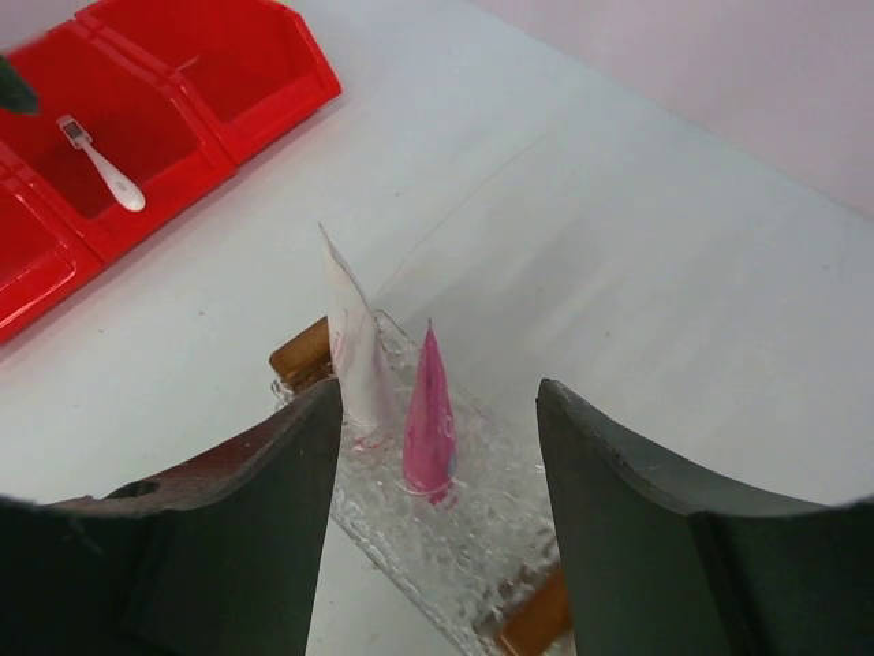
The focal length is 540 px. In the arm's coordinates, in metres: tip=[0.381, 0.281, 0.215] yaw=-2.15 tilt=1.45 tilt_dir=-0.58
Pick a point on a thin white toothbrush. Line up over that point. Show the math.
Thin white toothbrush: pixel (119, 185)
Spot straight below the gripper: (442, 535)
Offset right in the picture ≈ -0.230 m
Offset up in the picture ≈ 0.227 m
Picture right, in the arm's axes = (cos(yaw), sin(yaw)) = (cos(-2.15), sin(-2.15)) = (-0.547, -0.837)
Picture up, in the arm's axes = (-sin(yaw), cos(yaw)) = (0.837, -0.547)
Move = offset right × picture right + offset up × picture up = -0.230 × (-0.547, -0.837) + 0.227 × (0.837, -0.547) = (0.316, 0.068) m
Goal = tip + move = (0.381, 0.281) + (0.316, 0.068) = (0.697, 0.349) m
Length of the move = √(0.316² + 0.068²) = 0.323 m
Lined up to begin with (within 0.02 m)? 0.323 ≥ 0.02, so no
